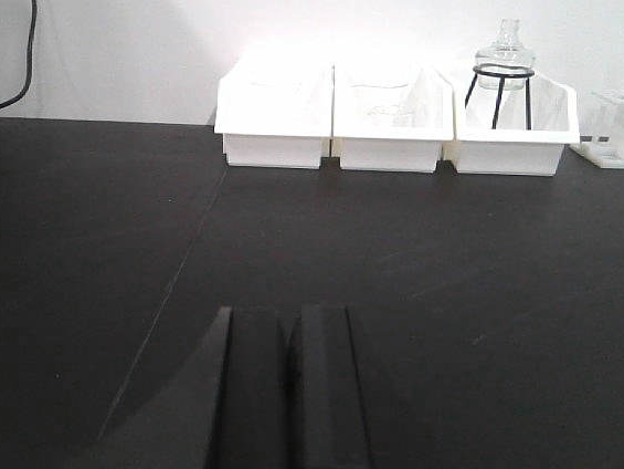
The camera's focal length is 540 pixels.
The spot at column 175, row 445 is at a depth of 7.3 cm.
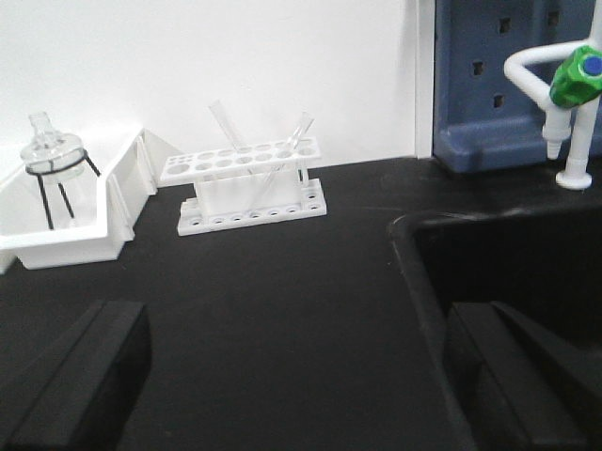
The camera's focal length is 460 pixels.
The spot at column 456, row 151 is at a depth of 68.8 cm.
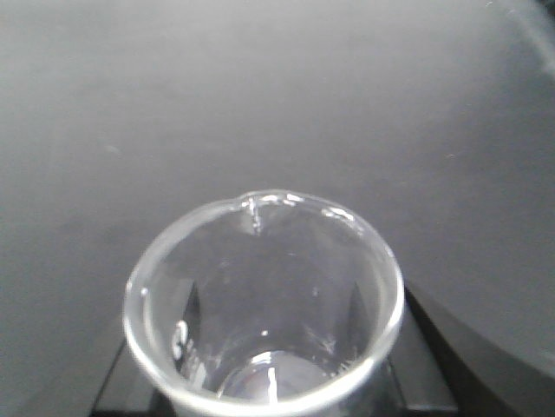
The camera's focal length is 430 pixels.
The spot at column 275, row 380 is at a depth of 11.5 cm.
